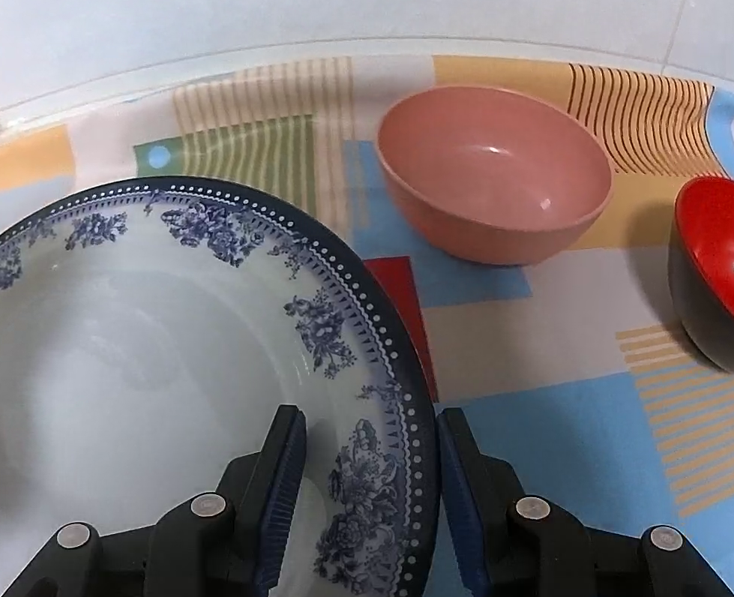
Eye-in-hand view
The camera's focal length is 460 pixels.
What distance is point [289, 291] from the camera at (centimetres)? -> 13.7
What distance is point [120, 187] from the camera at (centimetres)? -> 16.6
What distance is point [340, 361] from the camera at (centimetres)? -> 12.3
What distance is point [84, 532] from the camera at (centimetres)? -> 6.4
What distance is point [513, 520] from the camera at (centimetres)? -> 7.2
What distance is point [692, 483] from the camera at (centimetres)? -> 16.4
